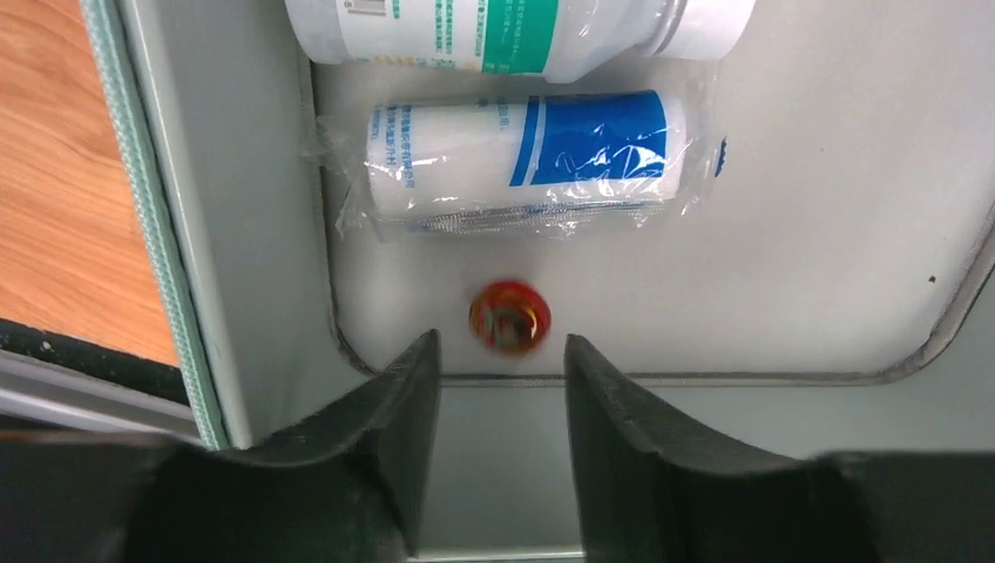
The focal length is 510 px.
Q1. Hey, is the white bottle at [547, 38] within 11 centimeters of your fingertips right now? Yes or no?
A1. yes

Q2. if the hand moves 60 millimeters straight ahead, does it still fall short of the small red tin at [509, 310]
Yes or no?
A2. no

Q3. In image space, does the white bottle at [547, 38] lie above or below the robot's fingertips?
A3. above

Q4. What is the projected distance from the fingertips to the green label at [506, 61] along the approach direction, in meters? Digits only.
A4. 0.030

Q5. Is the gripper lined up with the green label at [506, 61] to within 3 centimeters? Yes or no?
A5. no

